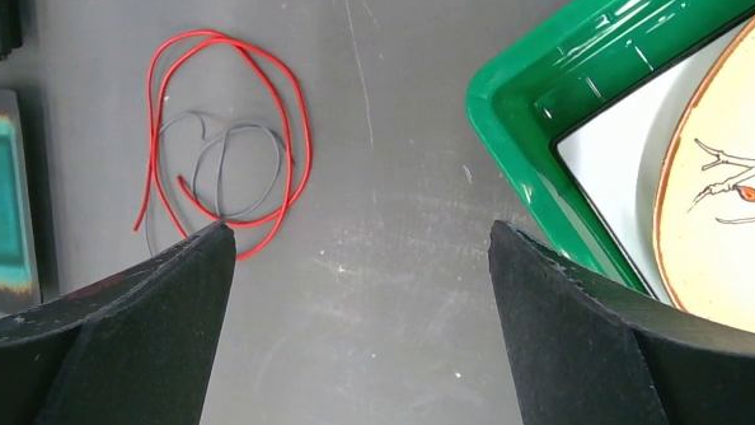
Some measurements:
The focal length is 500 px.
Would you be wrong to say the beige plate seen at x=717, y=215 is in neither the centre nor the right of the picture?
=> Yes
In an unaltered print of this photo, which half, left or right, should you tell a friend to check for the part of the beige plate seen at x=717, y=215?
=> Right
